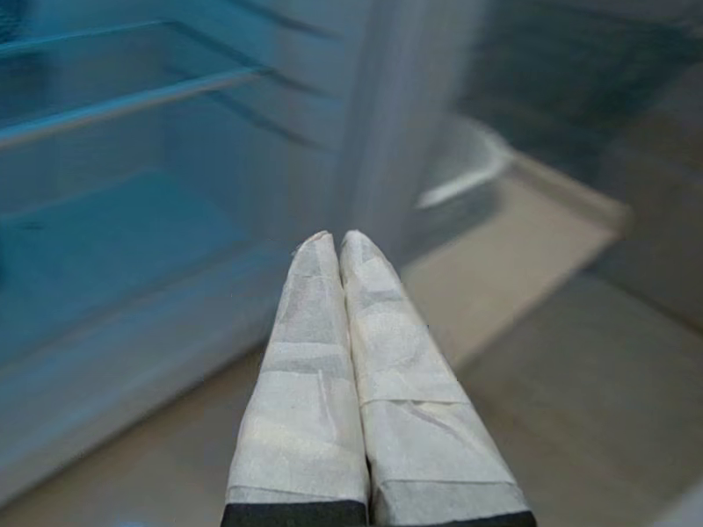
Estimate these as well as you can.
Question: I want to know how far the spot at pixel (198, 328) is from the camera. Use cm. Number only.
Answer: 44.4

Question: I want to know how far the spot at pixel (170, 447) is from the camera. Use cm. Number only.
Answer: 41.3

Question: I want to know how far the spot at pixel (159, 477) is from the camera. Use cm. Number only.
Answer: 39.4

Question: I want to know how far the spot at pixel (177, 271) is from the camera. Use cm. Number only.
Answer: 48.5

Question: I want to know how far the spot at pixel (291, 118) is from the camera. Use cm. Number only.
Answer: 40.6

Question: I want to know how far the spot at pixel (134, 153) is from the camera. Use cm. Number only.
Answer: 53.8

